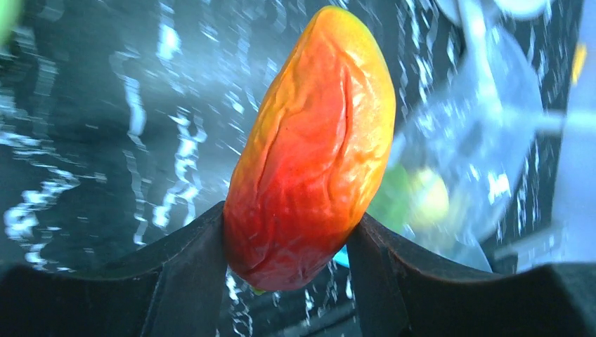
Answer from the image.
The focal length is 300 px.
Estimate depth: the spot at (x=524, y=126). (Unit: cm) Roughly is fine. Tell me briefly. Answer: 42 centimeters, roughly.
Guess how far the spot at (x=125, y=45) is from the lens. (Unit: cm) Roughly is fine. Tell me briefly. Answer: Around 25 centimeters.
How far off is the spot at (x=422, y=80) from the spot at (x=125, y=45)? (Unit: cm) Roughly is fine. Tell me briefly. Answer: They're about 35 centimeters apart.
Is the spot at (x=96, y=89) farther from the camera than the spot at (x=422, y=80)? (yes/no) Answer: No.
